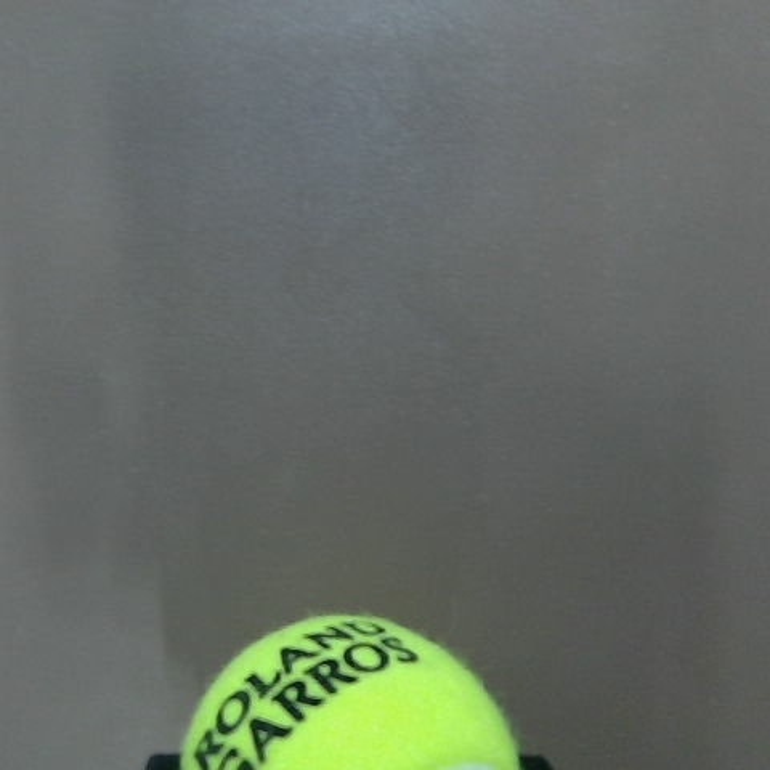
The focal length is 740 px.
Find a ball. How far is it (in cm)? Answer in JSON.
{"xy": [334, 690], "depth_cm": 13.8}
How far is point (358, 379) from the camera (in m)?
0.195
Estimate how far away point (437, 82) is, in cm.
19.9
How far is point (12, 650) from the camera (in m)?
0.197
